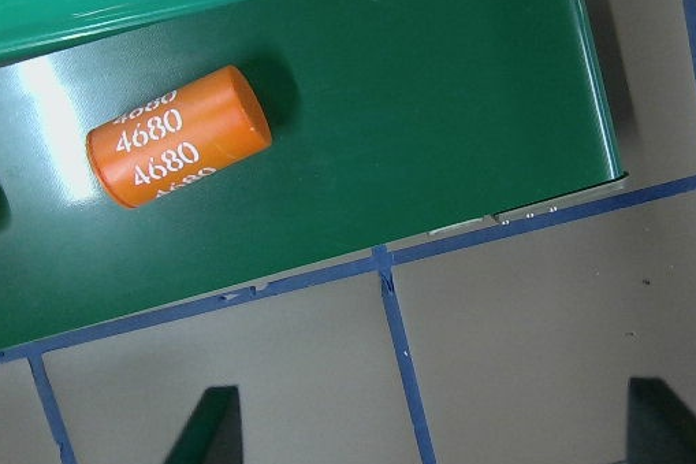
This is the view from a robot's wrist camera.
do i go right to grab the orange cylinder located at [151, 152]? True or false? False.
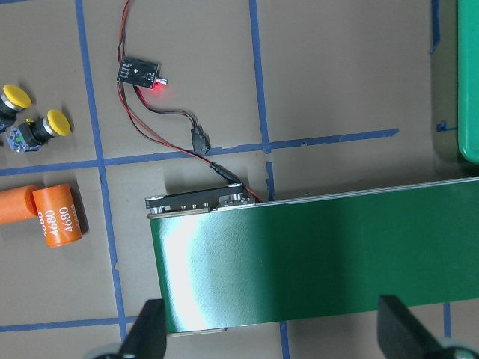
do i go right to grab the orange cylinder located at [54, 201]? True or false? False.
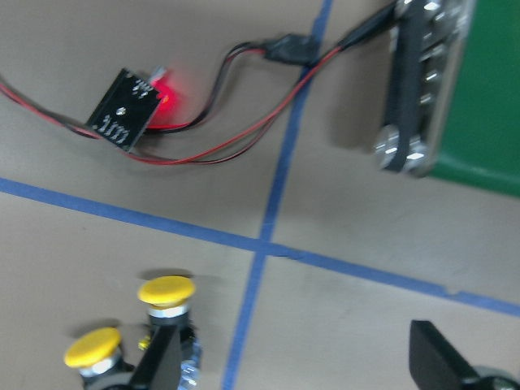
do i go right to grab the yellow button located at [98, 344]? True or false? False.
